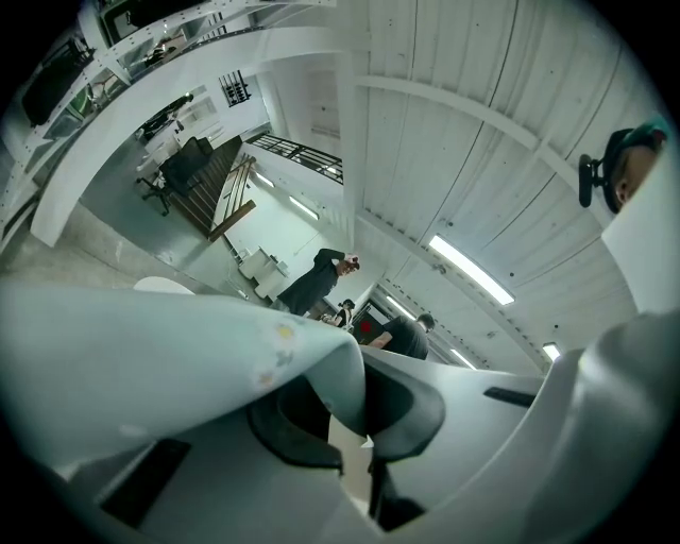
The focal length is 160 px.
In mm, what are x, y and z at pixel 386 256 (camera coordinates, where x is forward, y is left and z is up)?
(3574, -1071, 280)

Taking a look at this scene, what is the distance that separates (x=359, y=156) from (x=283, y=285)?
9.875ft

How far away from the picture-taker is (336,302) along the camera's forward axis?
352.0 cm

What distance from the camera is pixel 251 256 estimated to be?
3.534 m

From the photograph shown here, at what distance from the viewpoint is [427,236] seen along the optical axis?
2.254 metres

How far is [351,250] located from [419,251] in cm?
185.1

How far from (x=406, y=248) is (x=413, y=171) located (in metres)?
1.195

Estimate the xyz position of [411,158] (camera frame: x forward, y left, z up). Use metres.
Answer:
(1.565, -0.842, 1.278)

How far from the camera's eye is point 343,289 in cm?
363.3

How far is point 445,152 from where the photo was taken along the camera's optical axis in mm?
1235

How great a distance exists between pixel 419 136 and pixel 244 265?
3961 millimetres

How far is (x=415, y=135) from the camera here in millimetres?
1315

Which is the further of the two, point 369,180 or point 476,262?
point 369,180

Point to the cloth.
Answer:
[159, 350]

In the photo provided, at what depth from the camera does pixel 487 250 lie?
5.268 ft

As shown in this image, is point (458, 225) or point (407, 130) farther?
point (458, 225)

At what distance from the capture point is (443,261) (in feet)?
7.667

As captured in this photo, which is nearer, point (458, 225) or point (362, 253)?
point (458, 225)
